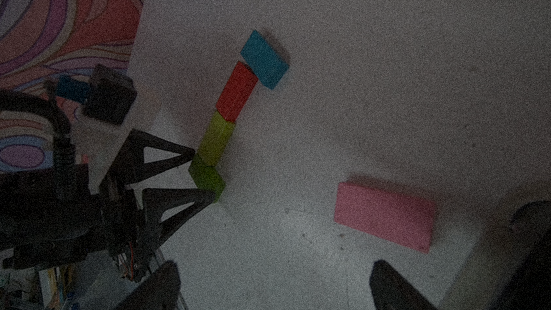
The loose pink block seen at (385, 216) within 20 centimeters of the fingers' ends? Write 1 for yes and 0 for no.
1

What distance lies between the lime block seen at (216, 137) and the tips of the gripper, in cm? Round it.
20 centimeters

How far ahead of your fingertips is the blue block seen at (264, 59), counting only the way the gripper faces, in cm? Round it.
18 centimeters

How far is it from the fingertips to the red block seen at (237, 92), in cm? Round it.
20 centimeters

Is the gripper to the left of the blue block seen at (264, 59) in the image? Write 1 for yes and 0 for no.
0

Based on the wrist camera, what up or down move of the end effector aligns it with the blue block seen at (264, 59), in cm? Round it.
Up: 6 centimeters

